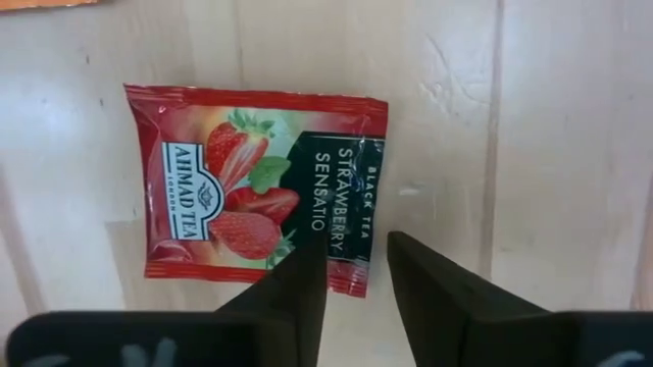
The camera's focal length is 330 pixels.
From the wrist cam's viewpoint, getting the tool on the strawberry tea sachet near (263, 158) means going up.
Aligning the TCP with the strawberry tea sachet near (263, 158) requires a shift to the left.
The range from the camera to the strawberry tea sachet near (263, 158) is 8 cm.
